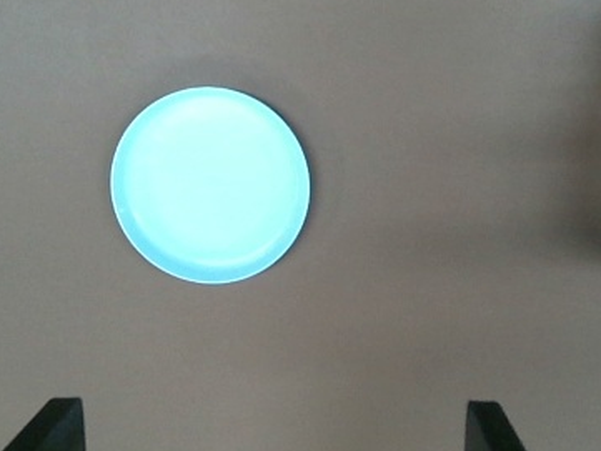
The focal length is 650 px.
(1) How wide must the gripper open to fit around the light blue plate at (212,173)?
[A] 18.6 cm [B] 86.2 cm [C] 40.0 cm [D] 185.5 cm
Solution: [A] 18.6 cm
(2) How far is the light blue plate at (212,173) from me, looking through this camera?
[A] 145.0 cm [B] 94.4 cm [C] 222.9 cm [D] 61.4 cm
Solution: [D] 61.4 cm
